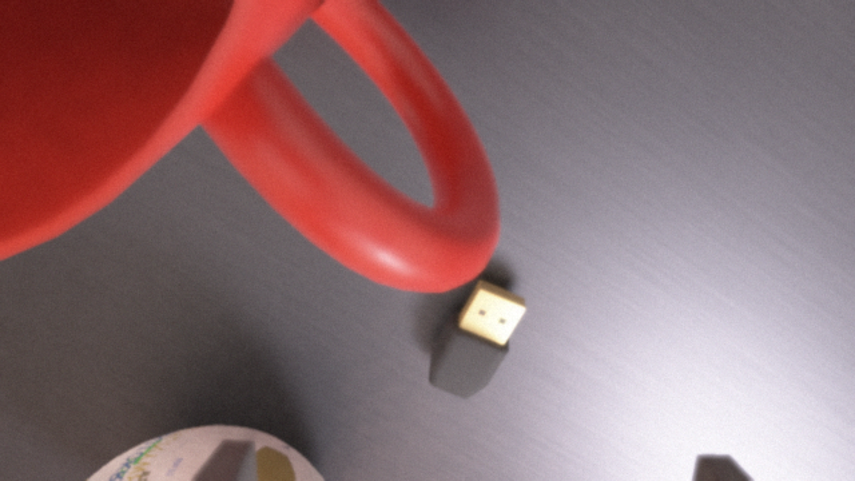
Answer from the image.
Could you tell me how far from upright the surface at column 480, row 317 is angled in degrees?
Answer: 90
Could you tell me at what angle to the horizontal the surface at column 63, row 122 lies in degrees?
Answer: 89
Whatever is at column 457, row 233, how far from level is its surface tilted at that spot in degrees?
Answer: 84
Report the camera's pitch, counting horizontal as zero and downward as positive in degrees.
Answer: 61
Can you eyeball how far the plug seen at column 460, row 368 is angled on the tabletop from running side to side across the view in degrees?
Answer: 67
